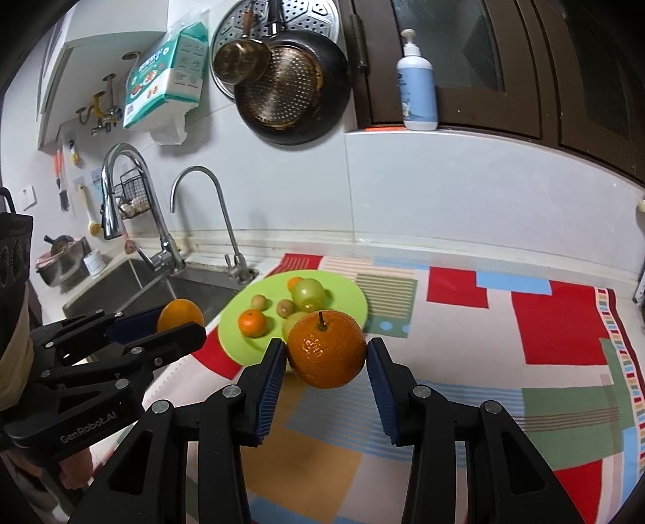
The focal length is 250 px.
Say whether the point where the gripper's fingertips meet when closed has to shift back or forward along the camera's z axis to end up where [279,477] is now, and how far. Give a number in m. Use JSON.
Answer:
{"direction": "forward", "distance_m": 0.044}

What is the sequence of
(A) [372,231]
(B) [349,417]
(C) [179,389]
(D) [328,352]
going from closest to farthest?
1. (D) [328,352]
2. (B) [349,417]
3. (C) [179,389]
4. (A) [372,231]

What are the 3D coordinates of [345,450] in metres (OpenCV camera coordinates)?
(0.018, 0.164, 0.194)

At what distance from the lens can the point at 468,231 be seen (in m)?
0.378

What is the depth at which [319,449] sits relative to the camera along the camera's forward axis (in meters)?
0.198

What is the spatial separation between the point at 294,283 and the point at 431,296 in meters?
0.221

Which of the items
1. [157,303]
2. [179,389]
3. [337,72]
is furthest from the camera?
[157,303]

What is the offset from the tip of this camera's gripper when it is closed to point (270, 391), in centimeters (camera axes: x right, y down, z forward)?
(-2.2, 0.7, -4.3)

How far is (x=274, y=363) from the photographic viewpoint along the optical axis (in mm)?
99

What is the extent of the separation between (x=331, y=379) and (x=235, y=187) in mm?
521

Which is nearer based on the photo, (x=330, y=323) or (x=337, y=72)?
(x=330, y=323)

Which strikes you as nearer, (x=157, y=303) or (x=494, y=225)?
(x=494, y=225)

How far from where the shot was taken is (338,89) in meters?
0.305

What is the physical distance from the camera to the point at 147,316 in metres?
0.140

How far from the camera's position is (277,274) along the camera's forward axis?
0.445m

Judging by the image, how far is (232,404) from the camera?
0.234ft

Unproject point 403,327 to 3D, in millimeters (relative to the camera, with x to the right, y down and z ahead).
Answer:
(106, 69, 324)

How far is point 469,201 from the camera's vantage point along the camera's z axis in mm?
350

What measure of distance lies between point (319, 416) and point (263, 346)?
0.426ft

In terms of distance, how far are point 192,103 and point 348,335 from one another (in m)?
0.544

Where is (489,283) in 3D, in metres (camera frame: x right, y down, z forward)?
(0.277, 0.010, 0.356)

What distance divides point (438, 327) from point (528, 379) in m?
0.150

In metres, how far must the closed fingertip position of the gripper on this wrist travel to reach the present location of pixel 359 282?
0.301

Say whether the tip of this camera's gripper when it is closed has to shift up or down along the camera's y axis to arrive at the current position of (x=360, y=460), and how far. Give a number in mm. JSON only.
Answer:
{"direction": "down", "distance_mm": 132}

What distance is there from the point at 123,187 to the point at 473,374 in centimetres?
115.1

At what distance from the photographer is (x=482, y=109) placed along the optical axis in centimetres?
30.0

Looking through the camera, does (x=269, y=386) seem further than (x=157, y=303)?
No
